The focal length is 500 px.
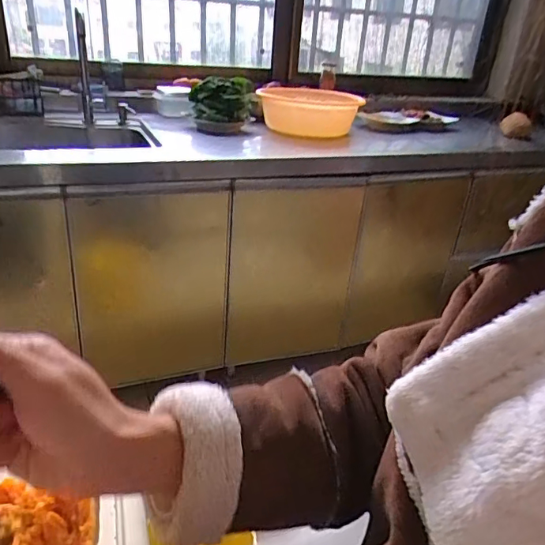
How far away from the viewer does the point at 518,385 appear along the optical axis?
254 mm

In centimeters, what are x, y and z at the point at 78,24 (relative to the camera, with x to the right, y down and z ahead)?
(-51.5, -66.0, 133.0)

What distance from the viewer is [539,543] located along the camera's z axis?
8.75 inches

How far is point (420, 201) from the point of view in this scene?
152.8 cm

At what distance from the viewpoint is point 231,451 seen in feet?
1.01

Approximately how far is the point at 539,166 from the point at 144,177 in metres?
1.20

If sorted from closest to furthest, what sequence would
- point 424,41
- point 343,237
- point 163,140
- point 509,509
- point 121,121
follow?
point 509,509
point 163,140
point 121,121
point 343,237
point 424,41

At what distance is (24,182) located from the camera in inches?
42.27

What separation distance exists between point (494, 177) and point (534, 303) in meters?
1.43

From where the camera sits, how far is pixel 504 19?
188.2 cm

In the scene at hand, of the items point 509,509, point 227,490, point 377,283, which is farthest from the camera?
point 377,283

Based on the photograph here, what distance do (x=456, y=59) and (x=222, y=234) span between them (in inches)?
48.57

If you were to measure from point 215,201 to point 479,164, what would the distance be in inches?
34.59

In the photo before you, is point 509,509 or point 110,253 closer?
point 509,509

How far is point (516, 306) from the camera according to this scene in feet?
0.87

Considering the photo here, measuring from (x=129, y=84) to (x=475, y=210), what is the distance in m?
1.17

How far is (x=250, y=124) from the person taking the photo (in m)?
1.46

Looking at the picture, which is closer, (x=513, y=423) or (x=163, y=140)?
(x=513, y=423)

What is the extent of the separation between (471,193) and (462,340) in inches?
55.62

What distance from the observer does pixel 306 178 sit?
4.406 ft

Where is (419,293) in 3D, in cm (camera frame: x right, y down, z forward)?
(52.6, 7.5, 178.6)

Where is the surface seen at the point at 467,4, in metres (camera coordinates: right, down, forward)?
(0.817, -1.121, 2.091)

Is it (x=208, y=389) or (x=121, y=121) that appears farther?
(x=121, y=121)
